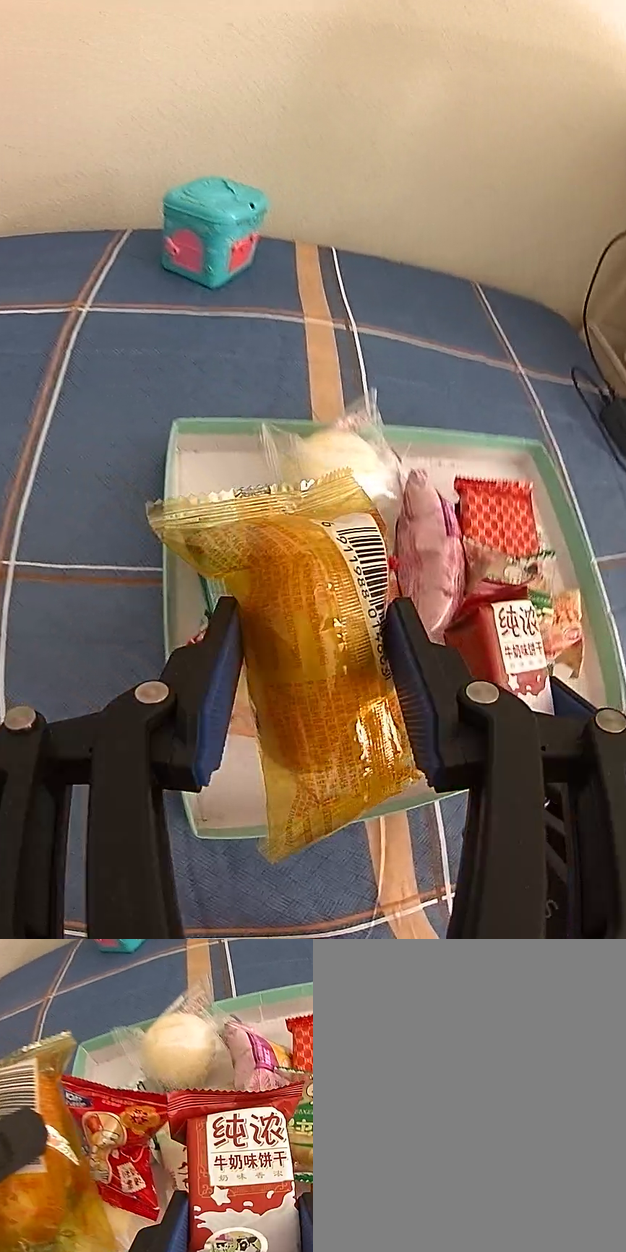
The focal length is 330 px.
<question>From where the camera stands, is the red milk-biscuit packet located at (243, 1170) or the pink packet located at (251, 1058) closer?</question>
<answer>red milk-biscuit packet</answer>
<question>From where the camera stands, is the round white bun located at (179, 1050) or pixel (193, 951) closer?</question>
<answer>round white bun located at (179, 1050)</answer>
<question>From where the camera stands, is pixel (85, 1119) or pixel (155, 1149) closer?</question>
<answer>pixel (85, 1119)</answer>
